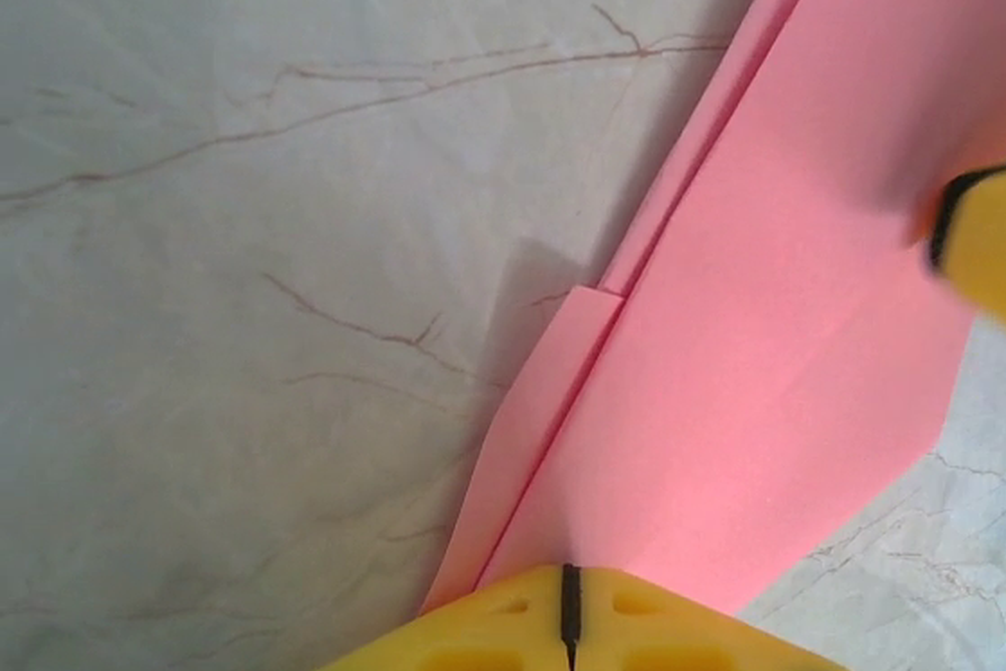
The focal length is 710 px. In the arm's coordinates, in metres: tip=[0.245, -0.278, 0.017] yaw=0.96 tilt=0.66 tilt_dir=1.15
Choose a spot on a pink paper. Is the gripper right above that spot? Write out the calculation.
Pink paper: pixel (774, 373)
Going straight down, the gripper lands at: (558, 596)
Offset right in the picture ≈ 0.037 m
Offset up in the picture ≈ 0.024 m
Picture right, in the arm's axes = (cos(yaw), sin(yaw)) = (cos(0.96), sin(0.96)) = (0.574, 0.819)
Picture up, in the arm's axes = (-sin(yaw), cos(yaw)) = (-0.819, 0.574)
Move = offset right * picture right + offset up * picture up = 0.037 * (0.574, 0.819) + 0.024 * (-0.819, 0.574) = (0.002, 0.044) m
Target = tip + move = (0.245, -0.278) + (0.002, 0.044) = (0.247, -0.234) m
Distance to move = sqrt(0.002^2 + 0.044^2) = 0.044 m
Lined up (within 0.02 m)? 0.044 >= 0.02, so no
